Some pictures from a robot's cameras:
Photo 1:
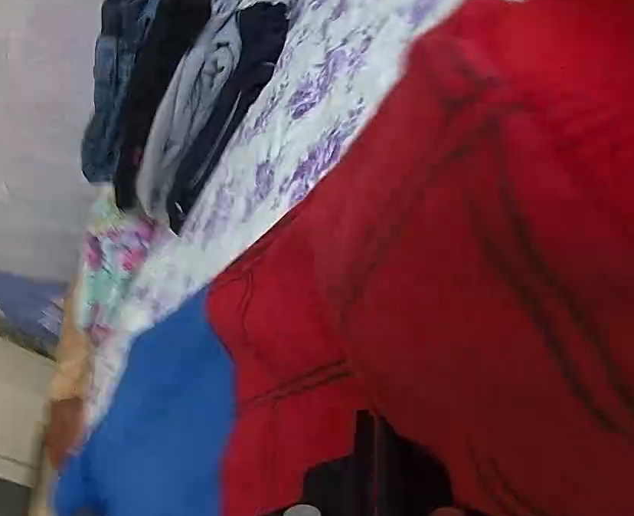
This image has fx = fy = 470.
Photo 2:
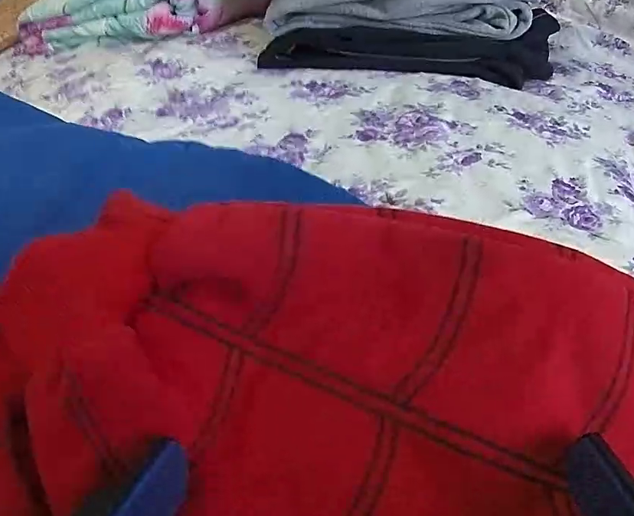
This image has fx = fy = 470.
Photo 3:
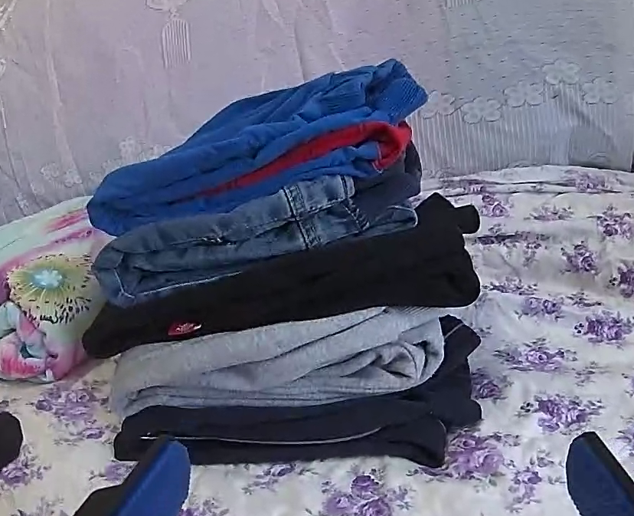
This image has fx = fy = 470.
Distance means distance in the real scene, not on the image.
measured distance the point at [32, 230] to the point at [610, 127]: 32.4 inches
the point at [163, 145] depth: 29.4 inches
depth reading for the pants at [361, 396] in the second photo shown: 4.1 inches
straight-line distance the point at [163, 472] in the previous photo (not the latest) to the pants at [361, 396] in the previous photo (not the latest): 1.9 inches
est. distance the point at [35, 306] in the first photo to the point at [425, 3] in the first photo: 73.4 inches
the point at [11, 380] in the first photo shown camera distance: 67.8 inches
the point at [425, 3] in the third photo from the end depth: 8.1 inches
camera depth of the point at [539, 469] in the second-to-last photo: 3.5 inches
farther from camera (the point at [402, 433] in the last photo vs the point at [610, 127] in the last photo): the point at [610, 127] in the last photo
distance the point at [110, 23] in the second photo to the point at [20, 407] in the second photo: 22.5 inches
